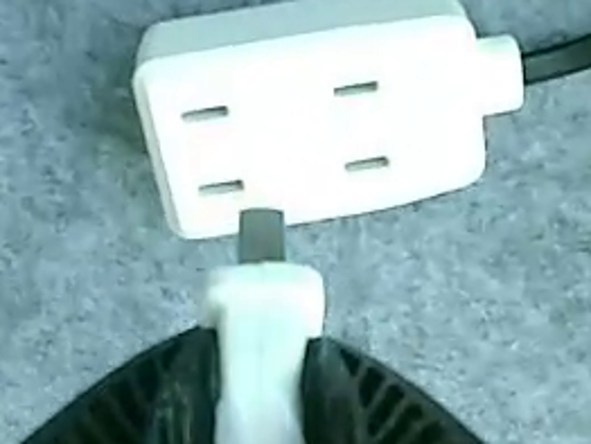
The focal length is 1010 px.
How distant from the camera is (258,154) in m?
0.15

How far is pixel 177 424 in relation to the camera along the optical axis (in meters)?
0.11

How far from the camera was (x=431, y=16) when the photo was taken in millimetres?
146

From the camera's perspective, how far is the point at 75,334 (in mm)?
195

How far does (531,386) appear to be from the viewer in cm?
19.5

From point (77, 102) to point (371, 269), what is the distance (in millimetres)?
59

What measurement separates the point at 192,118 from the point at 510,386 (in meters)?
0.09

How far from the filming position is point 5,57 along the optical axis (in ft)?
0.55

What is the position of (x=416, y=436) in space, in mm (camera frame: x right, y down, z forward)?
(13, 23, 109)

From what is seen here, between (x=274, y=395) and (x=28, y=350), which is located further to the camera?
(x=28, y=350)

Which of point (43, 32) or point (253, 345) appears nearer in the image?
point (253, 345)

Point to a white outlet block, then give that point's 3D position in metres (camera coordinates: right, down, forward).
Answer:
(310, 111), at (0.002, -0.016, 0.147)

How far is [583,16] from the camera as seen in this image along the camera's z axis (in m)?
0.16

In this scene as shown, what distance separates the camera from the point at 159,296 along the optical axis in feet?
0.62

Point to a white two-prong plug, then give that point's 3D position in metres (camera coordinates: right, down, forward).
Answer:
[262,316], at (-0.004, 0.012, 0.126)

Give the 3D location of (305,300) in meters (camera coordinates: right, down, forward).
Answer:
(0.001, 0.010, 0.128)

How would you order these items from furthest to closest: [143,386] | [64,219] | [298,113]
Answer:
1. [64,219]
2. [298,113]
3. [143,386]

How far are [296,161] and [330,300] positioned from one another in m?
0.04
